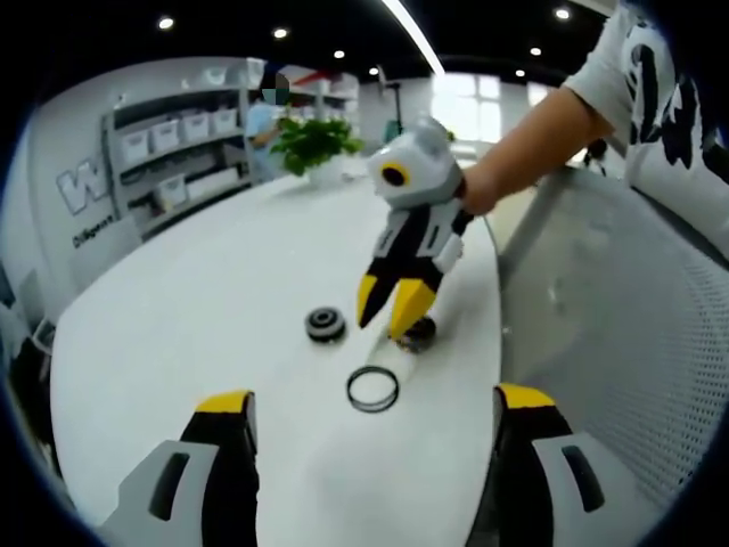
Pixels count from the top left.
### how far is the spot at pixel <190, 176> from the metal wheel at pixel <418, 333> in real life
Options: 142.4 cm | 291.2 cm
291.2 cm

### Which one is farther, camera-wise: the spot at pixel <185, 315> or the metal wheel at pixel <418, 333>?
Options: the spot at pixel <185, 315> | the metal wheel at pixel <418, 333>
the spot at pixel <185, 315>

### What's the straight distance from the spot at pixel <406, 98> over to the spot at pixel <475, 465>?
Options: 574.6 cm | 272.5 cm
574.6 cm

